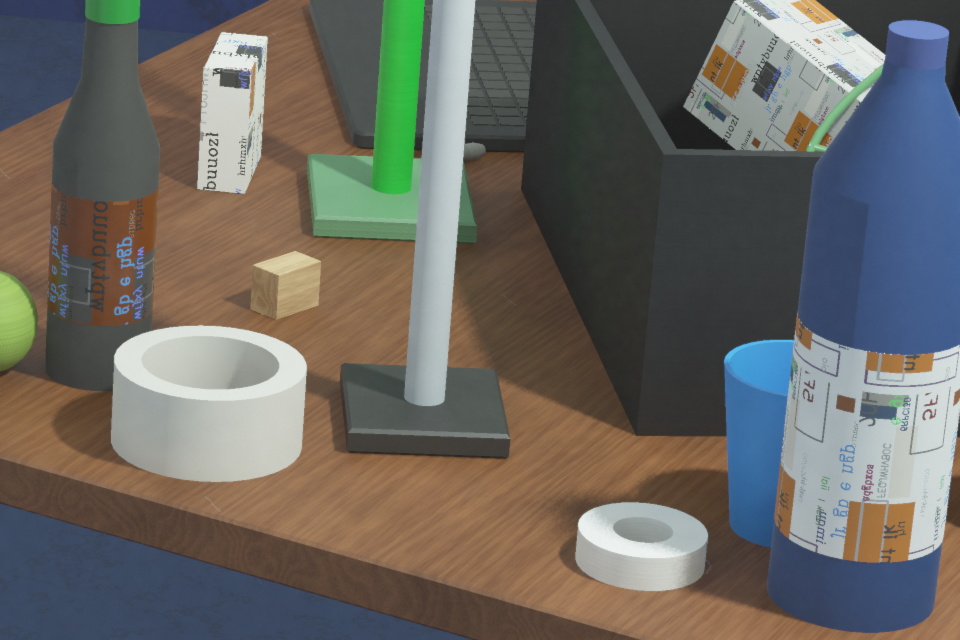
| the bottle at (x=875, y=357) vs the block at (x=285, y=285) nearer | the bottle |
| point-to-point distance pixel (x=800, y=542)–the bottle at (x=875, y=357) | 0.11 m |
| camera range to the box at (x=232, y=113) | 2.55 m |
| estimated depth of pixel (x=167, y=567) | 4.23 m |
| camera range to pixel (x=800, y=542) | 2.04 m |
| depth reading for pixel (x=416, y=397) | 2.23 m |
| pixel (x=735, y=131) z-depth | 2.49 m |
